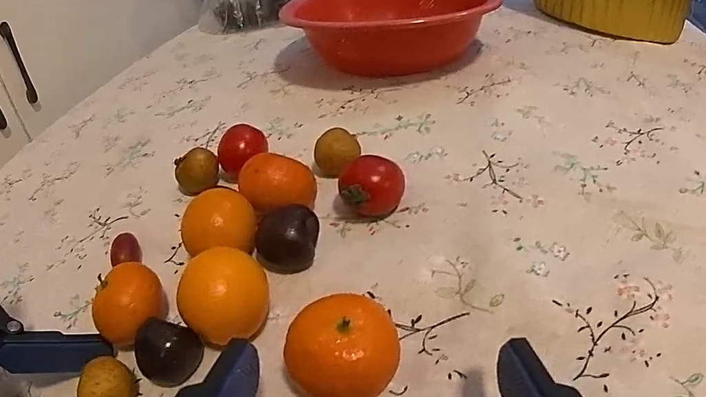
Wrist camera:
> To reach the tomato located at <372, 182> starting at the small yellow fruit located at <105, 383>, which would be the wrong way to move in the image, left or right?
left
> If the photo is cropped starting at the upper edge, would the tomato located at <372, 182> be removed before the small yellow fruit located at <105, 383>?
yes
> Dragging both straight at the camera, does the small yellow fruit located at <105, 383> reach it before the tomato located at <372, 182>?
yes
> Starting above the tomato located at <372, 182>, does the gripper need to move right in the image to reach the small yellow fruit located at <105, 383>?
no
